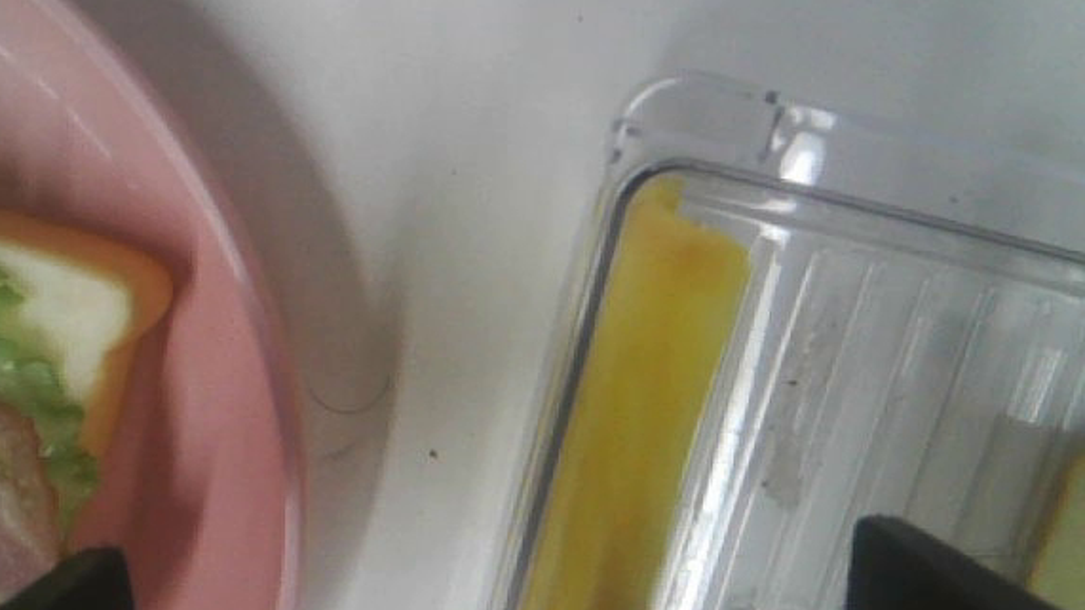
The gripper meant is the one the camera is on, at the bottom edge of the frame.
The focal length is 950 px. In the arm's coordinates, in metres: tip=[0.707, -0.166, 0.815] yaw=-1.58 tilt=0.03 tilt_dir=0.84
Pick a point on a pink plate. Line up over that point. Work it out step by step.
Pink plate: pixel (2, 101)
Going straight down, the gripper lands at: (478, 391)
Offset right in the image ≈ -0.084 m
Offset up in the image ≈ 0.054 m
Image right, in the arm's axes = (cos(yaw), sin(yaw)) = (cos(-1.58), sin(-1.58)) = (-0.009, -1.000)
Image up, in the arm's axes = (-sin(yaw), cos(yaw)) = (1.000, -0.009)
Move = offset right × image right + offset up × image up = -0.084 × (-0.009, -1.000) + 0.054 × (1.000, -0.009) = (0.055, 0.084) m
New position = tip + move = (0.707, -0.166) + (0.055, 0.084) = (0.762, -0.082) m
Length of the move = √(0.055² + 0.084²) = 0.100 m
Lined up to begin with (within 0.02 m)? 0.100 ≥ 0.02, so no
